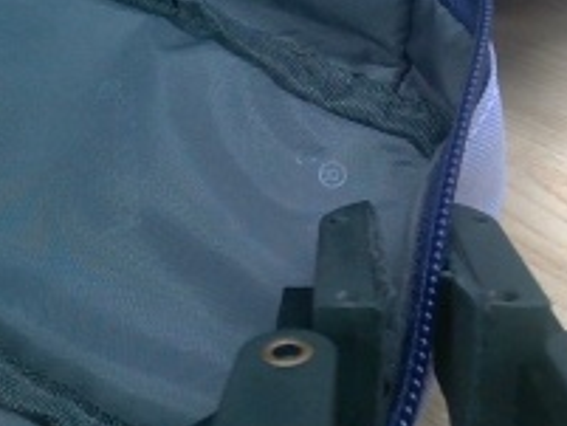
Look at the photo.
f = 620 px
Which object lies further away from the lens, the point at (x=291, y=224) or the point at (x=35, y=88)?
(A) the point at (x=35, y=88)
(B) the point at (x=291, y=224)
A
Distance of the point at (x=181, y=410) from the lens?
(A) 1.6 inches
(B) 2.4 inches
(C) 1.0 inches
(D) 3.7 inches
D
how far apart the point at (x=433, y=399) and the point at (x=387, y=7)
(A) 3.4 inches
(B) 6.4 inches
A
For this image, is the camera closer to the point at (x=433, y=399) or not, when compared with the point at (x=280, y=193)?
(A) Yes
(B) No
A
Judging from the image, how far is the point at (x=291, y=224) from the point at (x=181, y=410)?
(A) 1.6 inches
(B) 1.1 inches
A
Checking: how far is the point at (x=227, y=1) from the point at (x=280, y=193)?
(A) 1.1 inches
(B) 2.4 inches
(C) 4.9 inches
B
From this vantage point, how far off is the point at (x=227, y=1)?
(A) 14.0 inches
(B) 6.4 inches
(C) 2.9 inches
B
